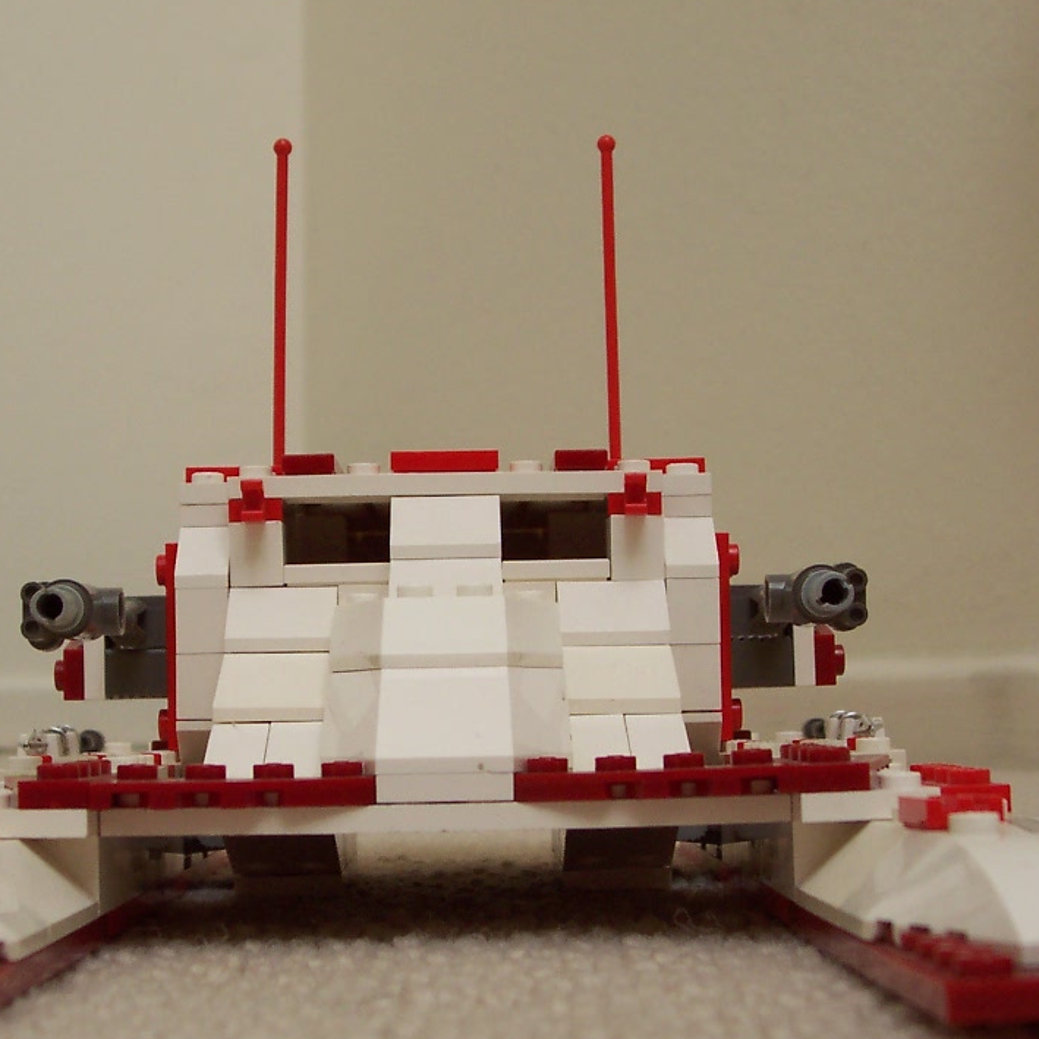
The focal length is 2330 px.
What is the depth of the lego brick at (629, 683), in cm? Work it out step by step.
Edges: (565, 681), (678, 680)
Physical size ≈ 1.6 cm
Size in pixels = √((678 - 565)² + (681 - 680)²) = 113 px
Depth = focal length · physical size / size in pixels = 2330 · 1.6 / 113 = 33.0 cm
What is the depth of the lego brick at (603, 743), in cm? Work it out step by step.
Edges: (570, 742), (629, 742)
Physical size ≈ 0.8 cm
Size in pixels = 629 - 570 = 59 px
Depth = focal length · physical size / size in pixels = 2330 · 0.8 / 59 = 31.6 cm
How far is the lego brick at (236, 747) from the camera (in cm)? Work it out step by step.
Edges: (205, 751), (265, 751)
Physical size ≈ 0.8 cm
Size in pixels = 265 - 205 = 60 px
Depth = focal length · physical size / size in pixels = 2330 · 0.8 / 60 = 31.1 cm
